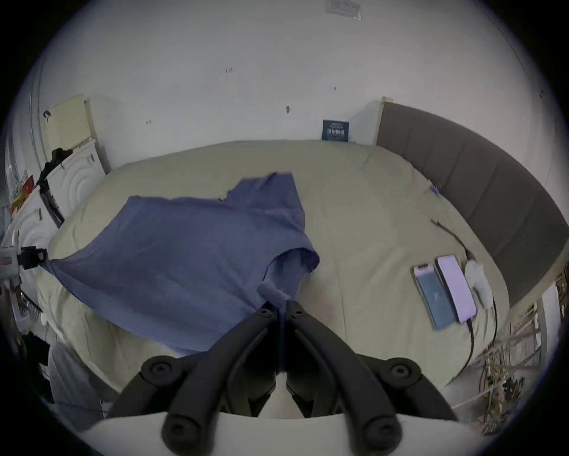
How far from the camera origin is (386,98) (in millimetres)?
722

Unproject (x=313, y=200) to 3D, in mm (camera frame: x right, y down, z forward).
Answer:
(74, -71, 427)

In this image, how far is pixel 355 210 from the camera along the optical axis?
0.40m

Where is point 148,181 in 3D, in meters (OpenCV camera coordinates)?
(-0.612, -0.211, 0.574)

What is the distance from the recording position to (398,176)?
52.4 cm

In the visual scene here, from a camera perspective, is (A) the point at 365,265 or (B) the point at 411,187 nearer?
(A) the point at 365,265

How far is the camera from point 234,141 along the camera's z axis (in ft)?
3.12

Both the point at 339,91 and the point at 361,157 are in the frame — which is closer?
the point at 361,157

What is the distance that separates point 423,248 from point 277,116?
1011 mm

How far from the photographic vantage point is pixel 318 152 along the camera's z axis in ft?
2.35

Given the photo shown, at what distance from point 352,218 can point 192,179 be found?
542 mm

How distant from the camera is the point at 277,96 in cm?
80.5

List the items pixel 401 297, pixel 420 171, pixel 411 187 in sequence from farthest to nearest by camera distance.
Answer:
pixel 420 171, pixel 411 187, pixel 401 297

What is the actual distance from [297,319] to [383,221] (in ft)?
1.23

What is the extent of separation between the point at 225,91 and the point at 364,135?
94.2 cm

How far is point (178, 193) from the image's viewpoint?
0.47 metres

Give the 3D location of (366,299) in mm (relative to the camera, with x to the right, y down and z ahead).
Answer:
(137, 119, 244)

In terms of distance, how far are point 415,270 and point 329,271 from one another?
0.19 m

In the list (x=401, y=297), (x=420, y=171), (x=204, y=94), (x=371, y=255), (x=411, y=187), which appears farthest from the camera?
(x=204, y=94)

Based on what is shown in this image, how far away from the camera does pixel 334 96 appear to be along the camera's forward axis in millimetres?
797

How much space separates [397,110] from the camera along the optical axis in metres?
0.63

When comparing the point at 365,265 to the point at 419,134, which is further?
the point at 419,134

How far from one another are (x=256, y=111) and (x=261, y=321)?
3.615ft
